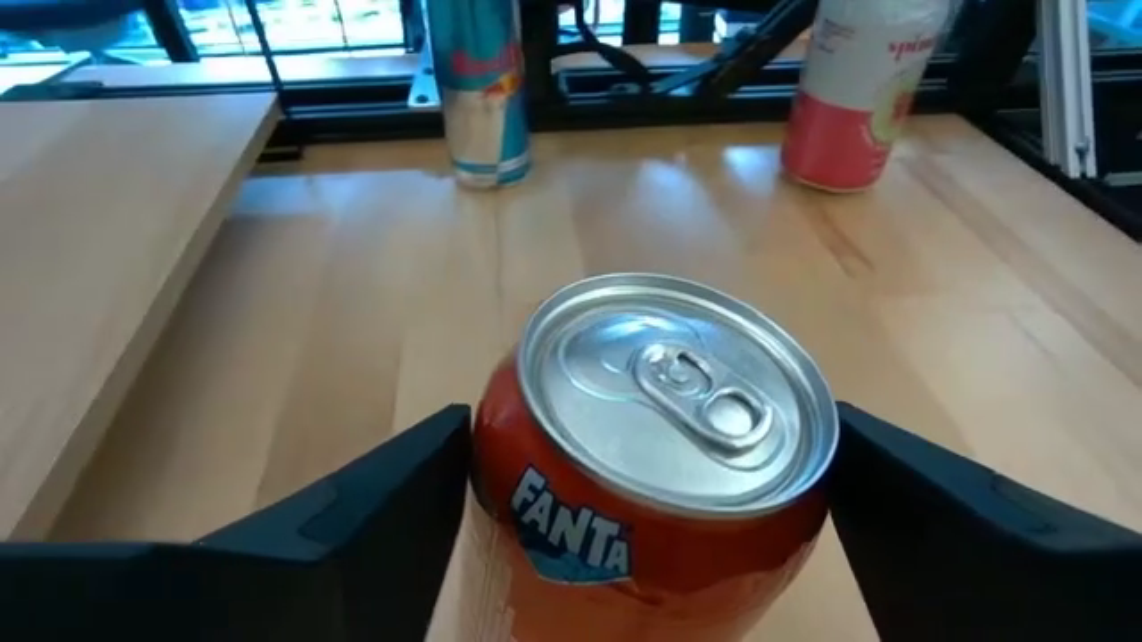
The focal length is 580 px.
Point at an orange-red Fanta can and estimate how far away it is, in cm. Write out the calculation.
Position in the image: (652, 444)
Edges: (473, 457), (832, 457)
Apparent span = 832 − 473 = 359 px
Real span ≈ 5.5 cm
Distance from the camera = focal length × real span ÷ apparent span = 580 × 5.5 ÷ 359 = 8.9 cm
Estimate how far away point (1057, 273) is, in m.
0.32
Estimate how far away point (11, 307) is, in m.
0.22
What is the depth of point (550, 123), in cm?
42.4
